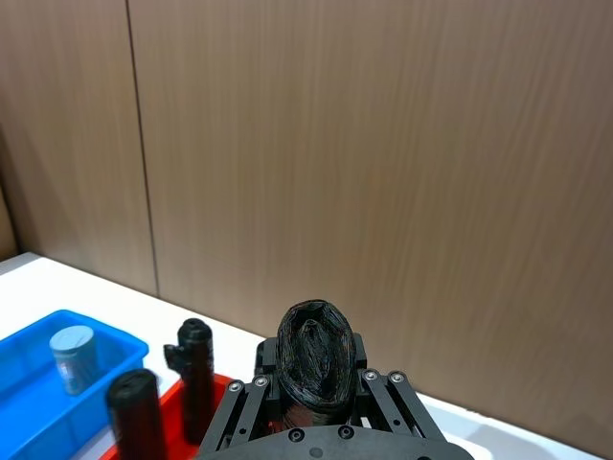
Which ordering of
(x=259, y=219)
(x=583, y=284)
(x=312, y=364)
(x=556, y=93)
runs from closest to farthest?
(x=312, y=364) < (x=556, y=93) < (x=583, y=284) < (x=259, y=219)

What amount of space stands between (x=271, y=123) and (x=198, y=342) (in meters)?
0.29

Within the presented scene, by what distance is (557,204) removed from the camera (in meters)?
0.40

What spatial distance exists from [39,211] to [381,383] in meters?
0.87

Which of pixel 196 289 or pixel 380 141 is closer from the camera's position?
pixel 380 141

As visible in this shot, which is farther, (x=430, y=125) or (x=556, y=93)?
(x=430, y=125)

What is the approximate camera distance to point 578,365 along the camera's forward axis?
1.457 feet

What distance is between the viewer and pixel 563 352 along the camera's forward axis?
0.45 metres

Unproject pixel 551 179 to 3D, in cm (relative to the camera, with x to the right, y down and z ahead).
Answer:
(25.8, -5.3, 39.1)

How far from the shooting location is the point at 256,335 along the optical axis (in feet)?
2.14

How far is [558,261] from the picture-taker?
1.359 feet

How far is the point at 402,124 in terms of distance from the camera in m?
0.43

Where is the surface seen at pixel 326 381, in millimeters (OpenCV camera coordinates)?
(8, 54, 134)

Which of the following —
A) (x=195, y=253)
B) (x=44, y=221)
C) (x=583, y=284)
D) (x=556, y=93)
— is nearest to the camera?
(x=556, y=93)

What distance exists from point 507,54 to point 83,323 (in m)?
0.63

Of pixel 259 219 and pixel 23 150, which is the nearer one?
pixel 259 219

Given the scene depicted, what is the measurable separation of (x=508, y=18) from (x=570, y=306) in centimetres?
31.6

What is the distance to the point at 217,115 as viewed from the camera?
0.54 m

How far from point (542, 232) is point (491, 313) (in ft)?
0.39

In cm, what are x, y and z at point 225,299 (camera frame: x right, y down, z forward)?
(-13.7, 11.9, 65.3)

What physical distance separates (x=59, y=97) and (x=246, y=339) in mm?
528

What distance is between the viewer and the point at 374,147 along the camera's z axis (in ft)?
1.50

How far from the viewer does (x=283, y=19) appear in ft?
1.48
